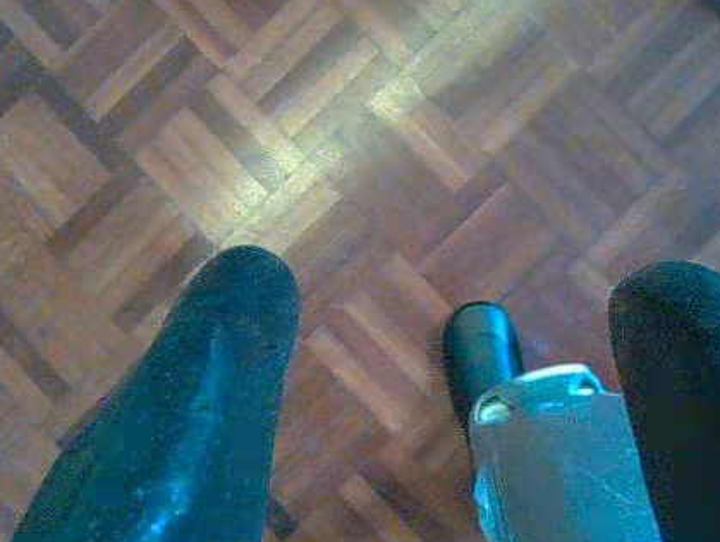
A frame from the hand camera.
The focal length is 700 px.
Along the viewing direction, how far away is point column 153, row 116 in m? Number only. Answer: 0.690
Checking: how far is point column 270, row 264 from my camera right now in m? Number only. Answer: 0.097
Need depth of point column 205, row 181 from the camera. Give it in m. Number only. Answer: 0.684
